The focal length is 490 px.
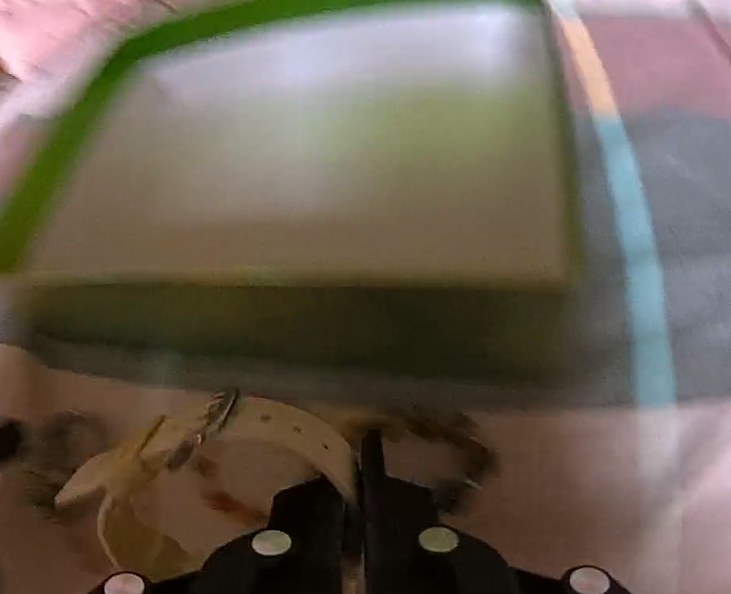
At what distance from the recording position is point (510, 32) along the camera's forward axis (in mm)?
256

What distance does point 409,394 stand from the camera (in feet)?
0.605

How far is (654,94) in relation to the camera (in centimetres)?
22.5

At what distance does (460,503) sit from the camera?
160 mm

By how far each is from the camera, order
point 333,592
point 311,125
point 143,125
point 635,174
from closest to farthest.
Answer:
point 333,592, point 635,174, point 311,125, point 143,125

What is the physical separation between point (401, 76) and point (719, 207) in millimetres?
194

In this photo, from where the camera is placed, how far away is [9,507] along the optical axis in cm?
20.2

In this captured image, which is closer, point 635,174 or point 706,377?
point 706,377

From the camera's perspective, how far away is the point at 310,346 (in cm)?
18.3

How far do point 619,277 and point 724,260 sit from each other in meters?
0.054

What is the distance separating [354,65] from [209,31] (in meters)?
0.105

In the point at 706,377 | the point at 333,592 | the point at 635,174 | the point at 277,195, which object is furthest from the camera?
the point at 277,195

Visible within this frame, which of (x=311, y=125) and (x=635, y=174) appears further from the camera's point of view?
(x=311, y=125)

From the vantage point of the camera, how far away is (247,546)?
2.82 inches

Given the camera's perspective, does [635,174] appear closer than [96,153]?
Yes

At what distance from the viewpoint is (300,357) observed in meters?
0.194

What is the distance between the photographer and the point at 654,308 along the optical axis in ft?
0.565

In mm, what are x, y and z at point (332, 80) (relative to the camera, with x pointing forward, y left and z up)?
(291, 21, 140)

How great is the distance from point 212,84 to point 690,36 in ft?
1.138

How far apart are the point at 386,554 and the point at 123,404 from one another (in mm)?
192

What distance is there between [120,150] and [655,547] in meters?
0.363

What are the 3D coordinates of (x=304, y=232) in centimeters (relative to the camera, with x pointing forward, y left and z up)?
(23.3, 2.9, 3.1)

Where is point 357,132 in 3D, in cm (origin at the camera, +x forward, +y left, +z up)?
(25.9, 0.4, 9.2)
